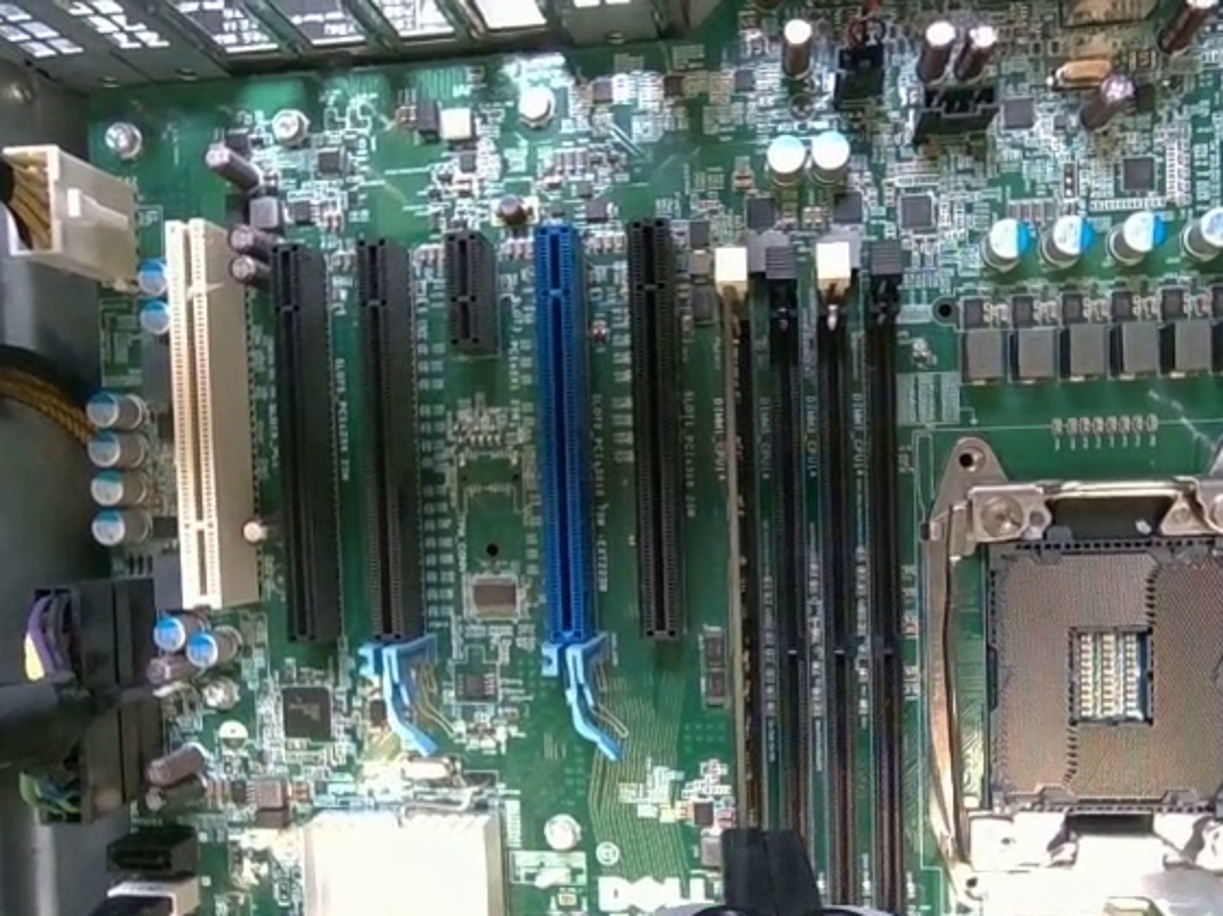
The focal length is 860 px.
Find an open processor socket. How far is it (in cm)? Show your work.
Pixel: (1115, 666)
Edge pixels: (1106, 481), (1120, 907)
Apparent size = sqrt((1120 - 1106)^2 + (907 - 481)^2) = 426 px
True size ≈ 8.9 cm
Depth = focal length * true size / apparent size = 860 * 8.9 / 426 = 18.0 cm
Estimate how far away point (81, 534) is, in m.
0.202
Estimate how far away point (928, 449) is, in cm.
18.6
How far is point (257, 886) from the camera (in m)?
0.207
